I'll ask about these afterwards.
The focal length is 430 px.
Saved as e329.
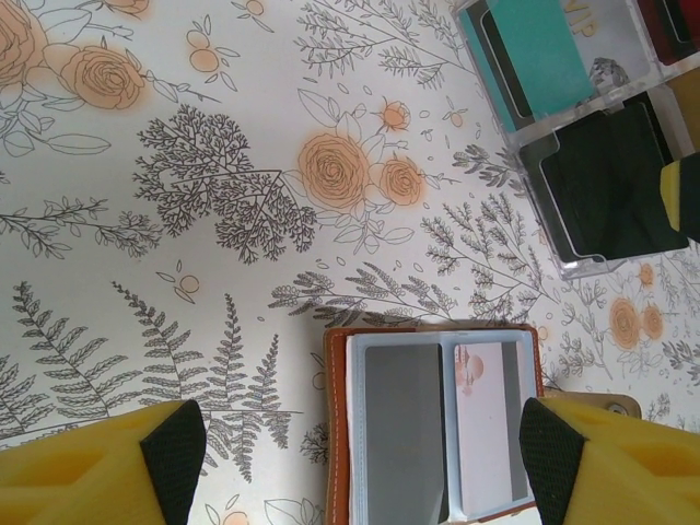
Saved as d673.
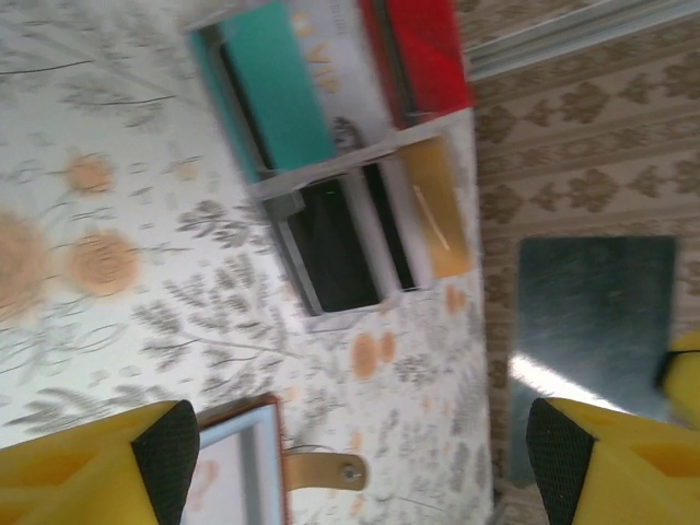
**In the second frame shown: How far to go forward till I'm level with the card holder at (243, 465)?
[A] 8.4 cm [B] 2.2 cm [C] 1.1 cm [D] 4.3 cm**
A

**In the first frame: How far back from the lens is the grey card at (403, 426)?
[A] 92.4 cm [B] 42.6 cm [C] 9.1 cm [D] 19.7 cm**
D

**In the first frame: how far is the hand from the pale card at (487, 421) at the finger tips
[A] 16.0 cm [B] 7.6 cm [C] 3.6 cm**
A

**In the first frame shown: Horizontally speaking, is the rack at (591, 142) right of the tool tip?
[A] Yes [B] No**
A

